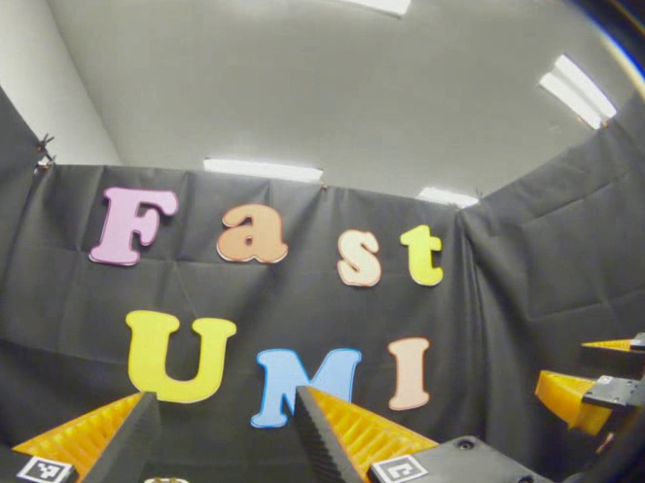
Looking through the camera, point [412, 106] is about 95 inches away.
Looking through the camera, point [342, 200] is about 51 inches away.
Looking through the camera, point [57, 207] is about 36 inches away.
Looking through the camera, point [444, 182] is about 133 inches away.
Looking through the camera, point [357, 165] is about 124 inches away.
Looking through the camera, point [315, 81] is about 87 inches away.
